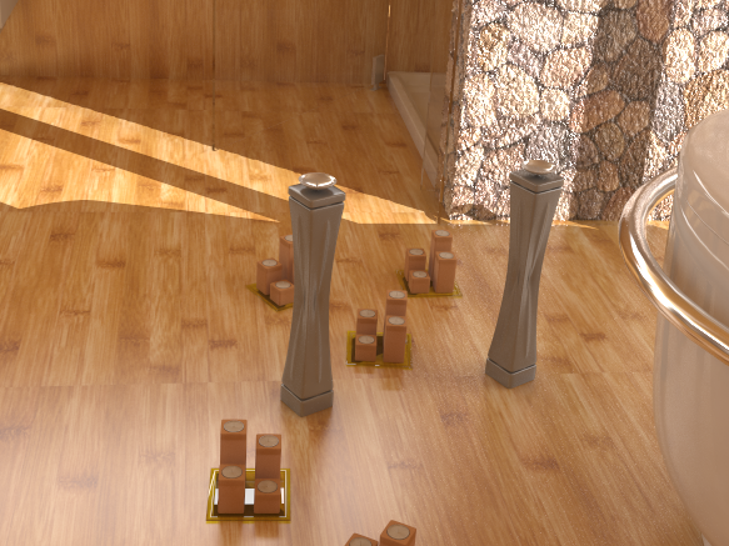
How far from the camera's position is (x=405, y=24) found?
401 cm

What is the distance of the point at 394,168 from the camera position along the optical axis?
3.36m

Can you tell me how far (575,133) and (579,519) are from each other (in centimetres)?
129

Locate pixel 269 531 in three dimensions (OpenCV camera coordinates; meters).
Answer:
(-0.16, 0.43, 1.87)

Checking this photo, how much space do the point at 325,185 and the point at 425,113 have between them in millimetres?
1856

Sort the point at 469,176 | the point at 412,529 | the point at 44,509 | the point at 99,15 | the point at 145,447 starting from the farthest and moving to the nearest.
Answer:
the point at 99,15 > the point at 469,176 > the point at 145,447 > the point at 44,509 > the point at 412,529

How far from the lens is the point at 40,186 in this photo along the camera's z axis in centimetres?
307

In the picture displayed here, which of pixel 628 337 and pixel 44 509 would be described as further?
pixel 628 337

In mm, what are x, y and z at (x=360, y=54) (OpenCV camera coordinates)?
(-13, -770, 3873)

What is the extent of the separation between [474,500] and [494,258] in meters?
0.99

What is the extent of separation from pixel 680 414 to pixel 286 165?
6.25 ft

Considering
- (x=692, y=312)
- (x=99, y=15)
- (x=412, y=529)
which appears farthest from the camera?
(x=99, y=15)

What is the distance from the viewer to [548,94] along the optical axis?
2.87 m

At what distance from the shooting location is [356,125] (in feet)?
12.1

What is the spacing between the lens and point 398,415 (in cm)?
219

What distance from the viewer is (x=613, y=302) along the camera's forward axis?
8.75ft

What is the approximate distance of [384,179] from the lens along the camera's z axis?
10.7 feet

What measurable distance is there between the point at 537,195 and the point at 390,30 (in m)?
2.07

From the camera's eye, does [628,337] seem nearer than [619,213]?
Yes

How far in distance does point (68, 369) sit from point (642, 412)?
116cm

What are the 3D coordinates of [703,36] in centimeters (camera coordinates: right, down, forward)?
(89, -62, 286)

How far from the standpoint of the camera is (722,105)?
9.69 feet

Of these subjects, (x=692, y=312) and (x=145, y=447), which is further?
(x=145, y=447)
